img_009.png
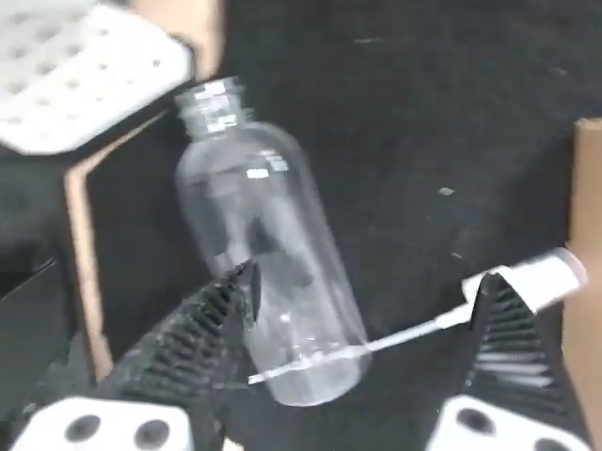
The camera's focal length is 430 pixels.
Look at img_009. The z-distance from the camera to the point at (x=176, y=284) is 17.4 cm.
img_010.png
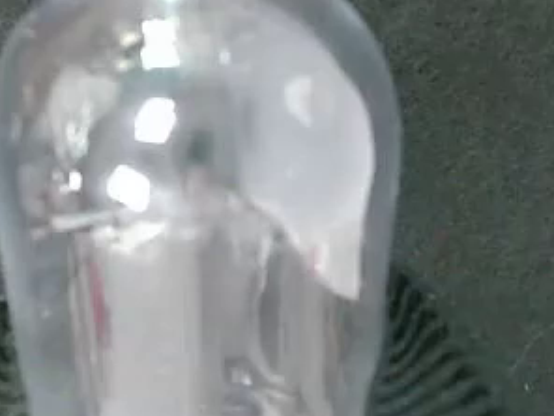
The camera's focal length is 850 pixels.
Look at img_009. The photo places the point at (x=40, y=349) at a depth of 16.2 cm.
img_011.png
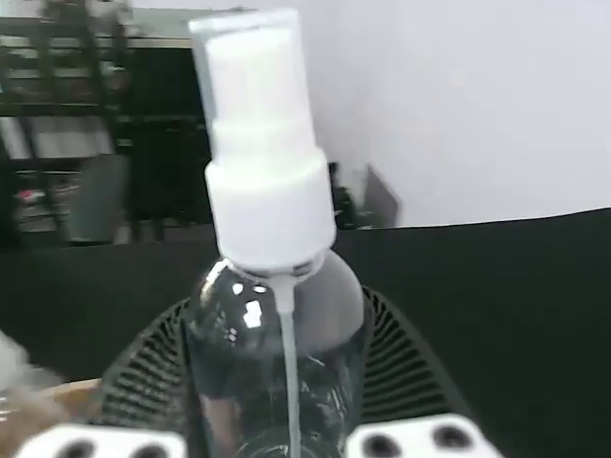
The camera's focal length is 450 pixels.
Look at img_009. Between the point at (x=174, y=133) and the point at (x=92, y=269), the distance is 6.3 cm.
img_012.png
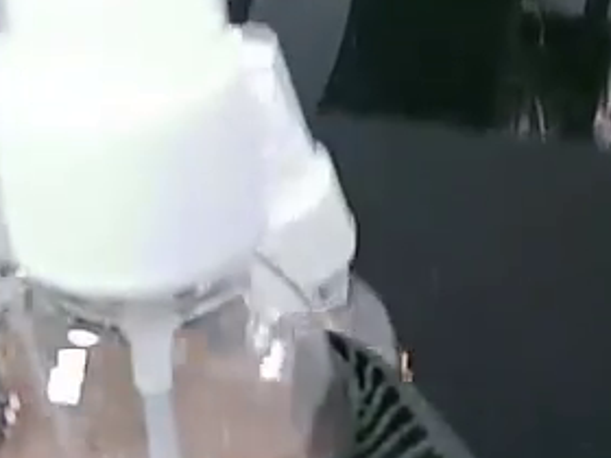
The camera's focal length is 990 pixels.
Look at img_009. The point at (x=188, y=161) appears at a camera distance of 15.6 cm.
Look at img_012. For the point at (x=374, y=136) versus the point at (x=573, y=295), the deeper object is the point at (x=374, y=136).
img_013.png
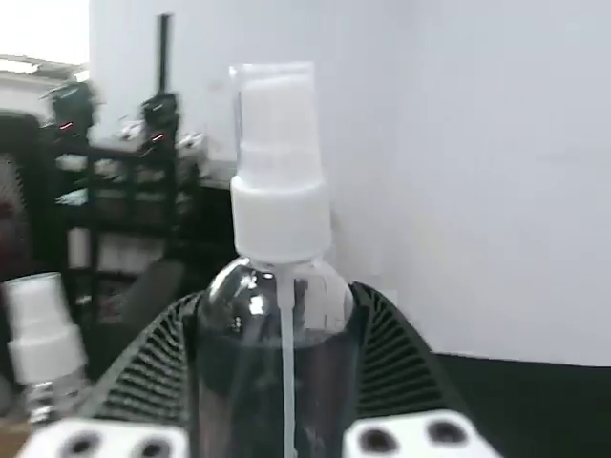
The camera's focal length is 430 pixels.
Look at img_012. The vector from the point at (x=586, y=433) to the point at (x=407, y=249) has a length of 8.9 cm.
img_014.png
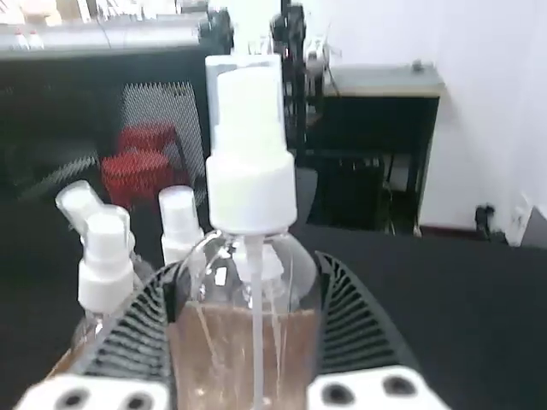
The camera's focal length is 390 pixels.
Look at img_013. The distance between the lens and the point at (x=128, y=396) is 8.8 cm.
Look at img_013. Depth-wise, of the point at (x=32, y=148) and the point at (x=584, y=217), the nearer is the point at (x=32, y=148).
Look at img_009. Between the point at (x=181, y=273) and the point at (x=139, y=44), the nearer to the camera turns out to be the point at (x=139, y=44).
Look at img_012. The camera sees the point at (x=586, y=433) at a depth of 28.9 cm.
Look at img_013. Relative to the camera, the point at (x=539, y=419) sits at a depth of 33.6 cm.
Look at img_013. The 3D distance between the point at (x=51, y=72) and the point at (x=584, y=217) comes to 230.7 cm.
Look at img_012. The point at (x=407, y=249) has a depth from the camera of 34.9 cm.
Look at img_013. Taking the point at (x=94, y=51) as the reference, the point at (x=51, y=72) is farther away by 36.9 cm.
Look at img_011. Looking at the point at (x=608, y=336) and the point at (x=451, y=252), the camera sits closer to the point at (x=608, y=336).
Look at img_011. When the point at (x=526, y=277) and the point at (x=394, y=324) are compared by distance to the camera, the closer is the point at (x=394, y=324).
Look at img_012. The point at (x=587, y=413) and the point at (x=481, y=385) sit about 3.0 cm from each other.
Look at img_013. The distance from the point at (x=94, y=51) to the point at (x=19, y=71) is 65.5 cm.
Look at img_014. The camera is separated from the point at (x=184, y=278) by 11.6 cm.
